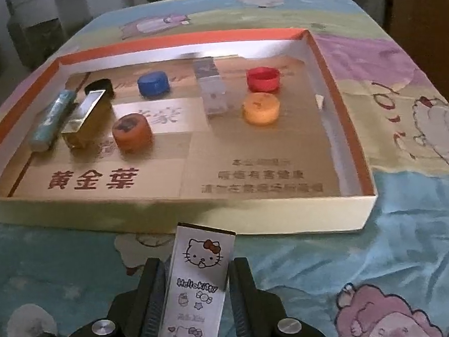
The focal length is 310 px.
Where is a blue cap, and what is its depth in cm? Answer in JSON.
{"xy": [152, 81], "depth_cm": 28.1}
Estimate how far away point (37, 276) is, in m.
0.174
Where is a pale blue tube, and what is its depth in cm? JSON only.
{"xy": [51, 122], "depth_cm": 26.5}
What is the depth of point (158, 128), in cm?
24.9
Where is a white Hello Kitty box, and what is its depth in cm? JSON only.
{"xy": [194, 308], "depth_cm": 11.5}
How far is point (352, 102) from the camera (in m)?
0.247
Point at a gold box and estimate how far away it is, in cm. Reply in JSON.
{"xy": [86, 118], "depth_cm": 24.6}
